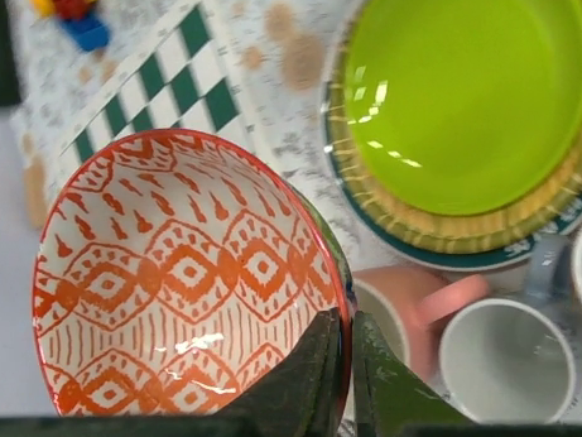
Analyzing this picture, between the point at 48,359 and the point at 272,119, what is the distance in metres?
0.31

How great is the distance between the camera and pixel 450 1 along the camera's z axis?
31.3 cm

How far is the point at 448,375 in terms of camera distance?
27.1 centimetres

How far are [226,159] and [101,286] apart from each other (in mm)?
74

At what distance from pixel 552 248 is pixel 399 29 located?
164 mm

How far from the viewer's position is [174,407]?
199 mm

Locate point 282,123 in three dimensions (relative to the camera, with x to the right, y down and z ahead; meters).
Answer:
(-0.006, -0.077, 0.454)

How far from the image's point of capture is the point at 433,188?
1.076 ft

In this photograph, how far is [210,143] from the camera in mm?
157

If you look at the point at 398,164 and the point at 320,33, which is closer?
the point at 398,164

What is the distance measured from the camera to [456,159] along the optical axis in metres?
0.32

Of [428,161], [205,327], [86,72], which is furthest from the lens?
[86,72]

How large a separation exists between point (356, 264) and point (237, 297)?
22.3 centimetres

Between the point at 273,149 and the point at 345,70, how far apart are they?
12.4cm

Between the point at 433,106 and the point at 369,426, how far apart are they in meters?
0.29

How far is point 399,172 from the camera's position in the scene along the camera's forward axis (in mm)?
342

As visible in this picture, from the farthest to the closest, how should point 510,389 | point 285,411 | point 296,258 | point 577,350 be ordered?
point 510,389 > point 577,350 > point 296,258 > point 285,411

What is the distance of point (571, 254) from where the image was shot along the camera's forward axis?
0.871ft

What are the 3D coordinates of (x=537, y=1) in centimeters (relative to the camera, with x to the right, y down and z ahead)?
(13.0, -11.4, 28.0)

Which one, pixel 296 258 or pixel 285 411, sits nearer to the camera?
pixel 285 411

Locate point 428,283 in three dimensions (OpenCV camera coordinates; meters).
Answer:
(0.084, 0.040, 0.322)

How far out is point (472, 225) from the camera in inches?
12.26

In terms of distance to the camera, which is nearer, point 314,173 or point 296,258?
point 296,258
